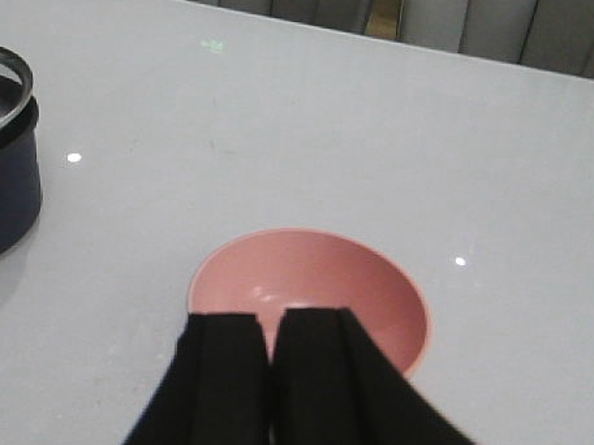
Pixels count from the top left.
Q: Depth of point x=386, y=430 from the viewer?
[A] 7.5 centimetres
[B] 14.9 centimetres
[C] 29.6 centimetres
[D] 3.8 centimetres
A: [A]
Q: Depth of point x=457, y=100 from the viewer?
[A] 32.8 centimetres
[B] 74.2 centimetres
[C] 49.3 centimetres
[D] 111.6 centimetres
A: [B]
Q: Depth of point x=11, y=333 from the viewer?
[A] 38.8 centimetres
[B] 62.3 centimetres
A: [A]
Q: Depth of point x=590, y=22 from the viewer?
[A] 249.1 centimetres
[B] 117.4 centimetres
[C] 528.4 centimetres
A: [B]
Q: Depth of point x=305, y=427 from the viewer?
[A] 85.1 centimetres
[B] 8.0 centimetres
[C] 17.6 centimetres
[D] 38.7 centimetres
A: [B]
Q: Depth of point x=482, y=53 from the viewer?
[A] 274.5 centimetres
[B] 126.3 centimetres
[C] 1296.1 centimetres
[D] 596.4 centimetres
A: [B]
